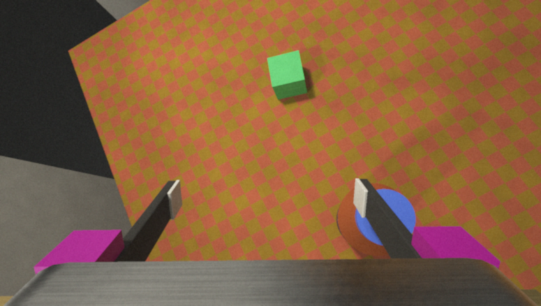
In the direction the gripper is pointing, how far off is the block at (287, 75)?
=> Approximately 20.0 cm.
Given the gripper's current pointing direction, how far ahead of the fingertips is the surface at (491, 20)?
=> Approximately 22.2 cm.
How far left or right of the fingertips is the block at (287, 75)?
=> Right by 2.1 cm.
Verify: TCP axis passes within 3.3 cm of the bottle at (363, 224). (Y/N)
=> N.
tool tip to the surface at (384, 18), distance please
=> Approximately 30.1 cm.
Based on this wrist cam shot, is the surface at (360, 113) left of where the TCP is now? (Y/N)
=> N.
